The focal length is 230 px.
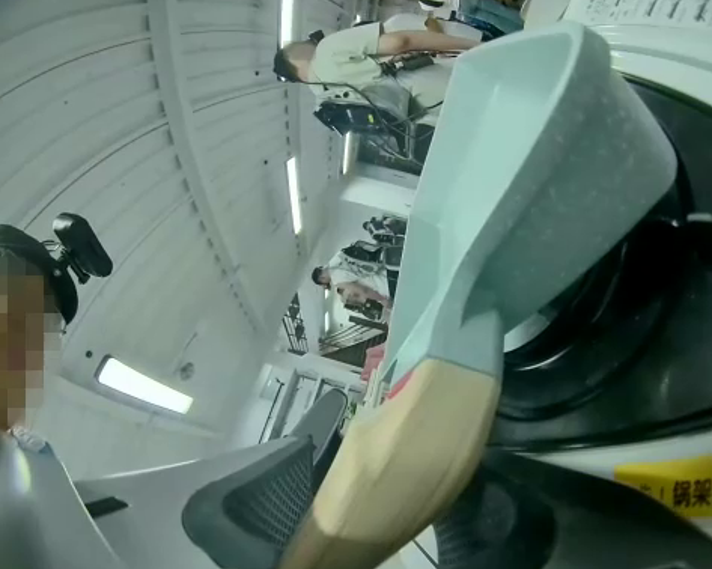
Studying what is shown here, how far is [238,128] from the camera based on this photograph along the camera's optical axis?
244.7 centimetres

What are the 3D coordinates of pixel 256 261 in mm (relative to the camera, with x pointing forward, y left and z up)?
(3734, 1676, 426)

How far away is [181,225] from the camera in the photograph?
206.7cm

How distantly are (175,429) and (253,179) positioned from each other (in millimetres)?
3460

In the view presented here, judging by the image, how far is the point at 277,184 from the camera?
3732mm

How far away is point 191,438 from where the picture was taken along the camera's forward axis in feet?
7.926

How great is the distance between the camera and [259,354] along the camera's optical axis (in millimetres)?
4003

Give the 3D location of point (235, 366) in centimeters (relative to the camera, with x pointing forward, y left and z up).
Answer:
(362.3, 217.6, -140.2)

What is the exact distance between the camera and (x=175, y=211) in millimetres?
1950

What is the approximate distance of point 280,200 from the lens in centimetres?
400.4

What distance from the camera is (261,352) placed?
4.016 metres

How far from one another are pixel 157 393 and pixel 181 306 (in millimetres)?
1032

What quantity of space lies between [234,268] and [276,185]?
1693mm

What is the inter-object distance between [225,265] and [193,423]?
2241 mm

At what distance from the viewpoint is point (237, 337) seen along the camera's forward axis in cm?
359.1

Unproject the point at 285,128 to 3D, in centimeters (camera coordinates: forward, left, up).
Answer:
(340.7, 115.0, 258.4)

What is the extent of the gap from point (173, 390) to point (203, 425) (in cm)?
144.2
